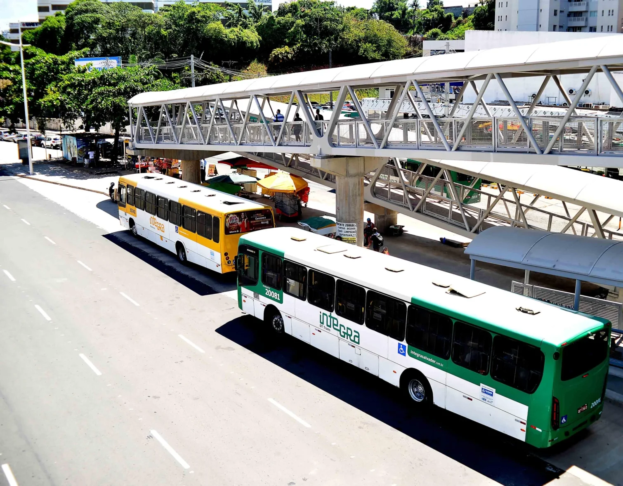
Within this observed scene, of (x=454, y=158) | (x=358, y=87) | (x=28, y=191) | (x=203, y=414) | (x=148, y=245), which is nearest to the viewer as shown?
(x=203, y=414)

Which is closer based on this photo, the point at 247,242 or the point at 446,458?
the point at 446,458

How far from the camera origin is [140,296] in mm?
17938

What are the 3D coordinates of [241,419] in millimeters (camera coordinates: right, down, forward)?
(-1284, 3238, 10969)

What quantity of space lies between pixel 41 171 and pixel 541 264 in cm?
3900

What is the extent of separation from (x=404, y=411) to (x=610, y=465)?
3.54 m

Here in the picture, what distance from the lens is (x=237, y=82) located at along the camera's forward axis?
71.1 ft

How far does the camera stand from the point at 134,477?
9.24 m

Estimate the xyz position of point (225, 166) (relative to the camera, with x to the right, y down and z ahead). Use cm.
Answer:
(-672, -601, 4669)

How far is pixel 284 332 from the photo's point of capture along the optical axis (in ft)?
47.3

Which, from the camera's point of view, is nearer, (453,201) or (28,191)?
(453,201)

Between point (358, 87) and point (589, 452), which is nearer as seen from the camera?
point (589, 452)

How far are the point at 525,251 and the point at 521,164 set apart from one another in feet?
22.4

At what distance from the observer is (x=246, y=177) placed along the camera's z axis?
32.8 metres

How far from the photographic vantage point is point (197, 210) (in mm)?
19422

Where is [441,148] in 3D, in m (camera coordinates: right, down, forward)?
(3.44, -2.50, 15.77)

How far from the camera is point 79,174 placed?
41.1 metres

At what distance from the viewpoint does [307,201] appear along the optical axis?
31.1 meters

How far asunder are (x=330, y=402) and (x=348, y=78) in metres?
9.17

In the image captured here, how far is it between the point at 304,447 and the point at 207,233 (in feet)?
33.4

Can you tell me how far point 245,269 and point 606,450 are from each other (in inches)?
352

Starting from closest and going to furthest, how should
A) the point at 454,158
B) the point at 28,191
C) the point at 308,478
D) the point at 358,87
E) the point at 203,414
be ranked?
1. the point at 308,478
2. the point at 203,414
3. the point at 454,158
4. the point at 358,87
5. the point at 28,191

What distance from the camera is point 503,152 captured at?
14.0 meters
